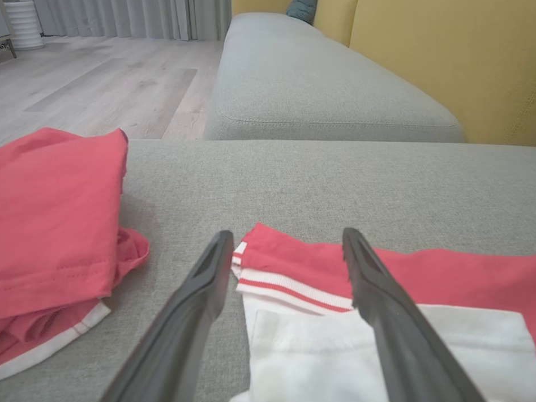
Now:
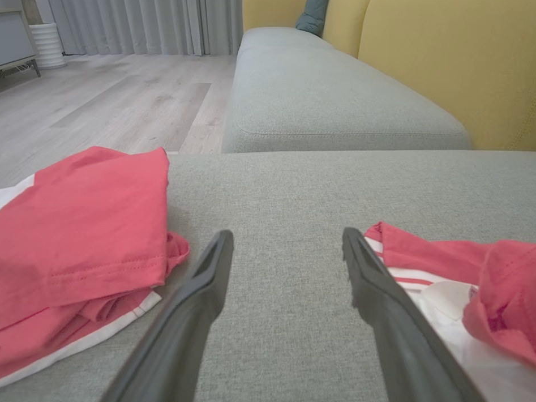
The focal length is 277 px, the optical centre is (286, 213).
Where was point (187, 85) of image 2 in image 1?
[172, 71]
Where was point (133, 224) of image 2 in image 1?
[76, 221]
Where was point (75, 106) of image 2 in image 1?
[52, 90]
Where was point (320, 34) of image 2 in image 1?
[311, 21]
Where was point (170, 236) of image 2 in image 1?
[124, 235]
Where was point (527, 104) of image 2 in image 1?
[523, 97]
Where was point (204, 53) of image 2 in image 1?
[190, 38]
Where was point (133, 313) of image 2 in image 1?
[75, 330]
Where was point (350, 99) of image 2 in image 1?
[341, 87]
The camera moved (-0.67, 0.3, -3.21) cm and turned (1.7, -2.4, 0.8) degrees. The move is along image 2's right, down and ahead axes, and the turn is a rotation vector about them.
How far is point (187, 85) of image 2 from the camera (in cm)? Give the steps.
Same point in image 1: (172, 71)
Lens distortion: small
Corrected for the turn = (172, 71) rotated by (-1.7, 2.4, -0.8) degrees = (185, 85)
Parallax in x = 185 - 187 = -2 px, too small to triangulate
Estimated depth ≈ 212.8 cm
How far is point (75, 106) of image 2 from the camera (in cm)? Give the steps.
Same point in image 1: (52, 90)
Lens distortion: too large to triangulate
Estimated depth ≈ 167.7 cm
